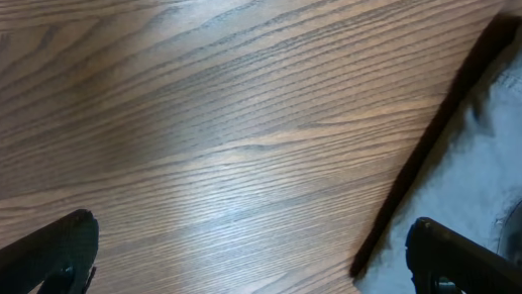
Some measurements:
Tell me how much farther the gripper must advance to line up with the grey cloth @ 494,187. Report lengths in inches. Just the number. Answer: 7.7
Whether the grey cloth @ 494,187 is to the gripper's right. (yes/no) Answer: Yes.
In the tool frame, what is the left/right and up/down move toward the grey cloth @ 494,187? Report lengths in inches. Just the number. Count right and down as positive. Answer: (9.7, 5.7)
